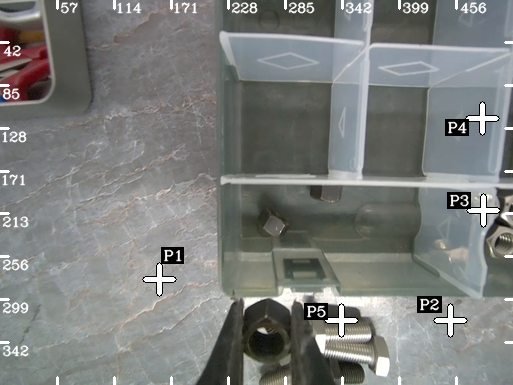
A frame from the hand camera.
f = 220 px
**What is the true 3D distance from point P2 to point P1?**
~243 millimetres

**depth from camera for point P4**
~111 millimetres

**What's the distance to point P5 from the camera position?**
~170 millimetres

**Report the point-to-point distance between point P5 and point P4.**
~156 millimetres

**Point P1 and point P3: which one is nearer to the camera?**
point P3

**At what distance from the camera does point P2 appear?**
~174 millimetres

